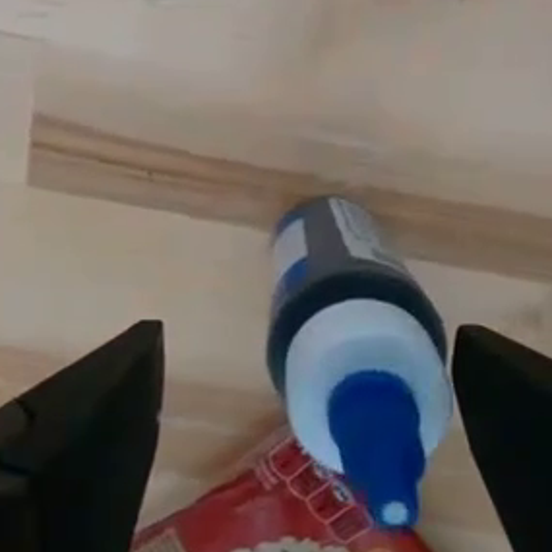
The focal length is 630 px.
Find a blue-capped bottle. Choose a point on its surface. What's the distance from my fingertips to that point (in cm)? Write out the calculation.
Where the fingertips would meet: pixel (314, 350), depth: about 10.9 cm
Blue-capped bottle: pixel (357, 328), depth: about 10.6 cm
Ahead = object depth - fingertip depth = 10.6 - 10.9 = -0.3 cm
Right of the fingertips: about 0.7 cm
Down from the fingertips: about -0.4 cm
Distance = sqrt(ahead^2 + right^2 + down^2) = sqrt((-0.3)^2 + 0.7^2 + (-0.4)^2) = 0.9 cm
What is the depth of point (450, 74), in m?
0.183
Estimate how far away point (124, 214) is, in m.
0.197
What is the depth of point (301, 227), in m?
0.168
